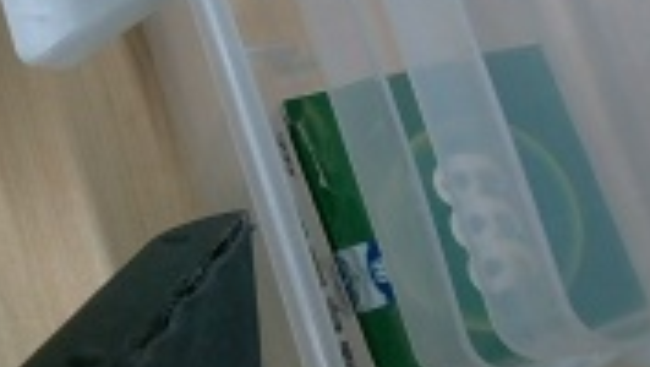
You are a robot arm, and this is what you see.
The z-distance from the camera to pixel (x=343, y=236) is 0.186 meters.
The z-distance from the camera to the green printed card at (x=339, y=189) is 0.188 meters.
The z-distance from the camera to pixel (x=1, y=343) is 0.234 meters.
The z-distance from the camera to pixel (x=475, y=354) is 0.179 meters.
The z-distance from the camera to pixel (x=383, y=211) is 0.186 meters.
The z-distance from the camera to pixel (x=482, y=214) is 0.188 meters.
